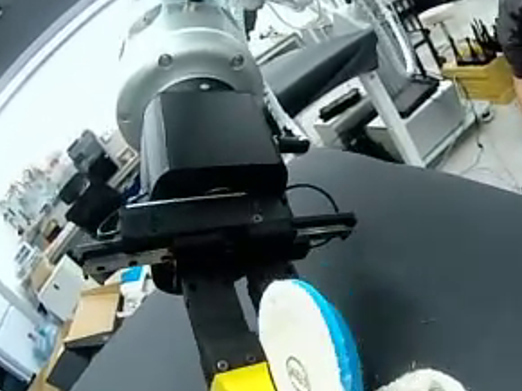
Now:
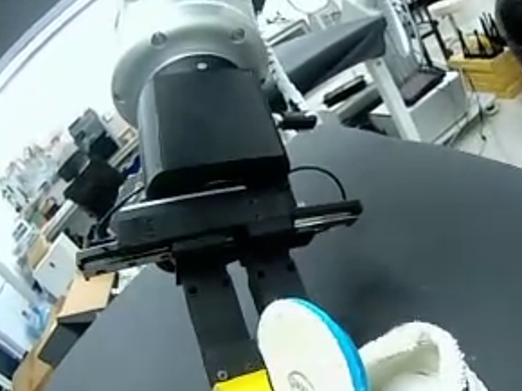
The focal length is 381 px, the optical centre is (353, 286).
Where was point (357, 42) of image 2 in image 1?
[350, 56]
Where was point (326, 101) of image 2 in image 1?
[322, 116]
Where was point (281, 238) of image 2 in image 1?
moved
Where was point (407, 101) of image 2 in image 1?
[402, 113]
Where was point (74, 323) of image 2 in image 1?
[82, 347]
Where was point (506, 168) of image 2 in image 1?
[498, 190]
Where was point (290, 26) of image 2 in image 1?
[283, 40]
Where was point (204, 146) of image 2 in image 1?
moved
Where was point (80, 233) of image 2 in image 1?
[83, 254]
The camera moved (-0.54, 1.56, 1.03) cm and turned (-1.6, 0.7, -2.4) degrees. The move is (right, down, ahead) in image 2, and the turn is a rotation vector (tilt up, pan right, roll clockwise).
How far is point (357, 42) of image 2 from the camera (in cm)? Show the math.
Same point in image 1: (350, 56)
Lens distortion: too large to triangulate
Estimated depth: about 107.9 cm
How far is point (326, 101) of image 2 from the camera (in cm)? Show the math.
Same point in image 1: (322, 116)
Lens distortion: too large to triangulate
Estimated depth: about 197.0 cm
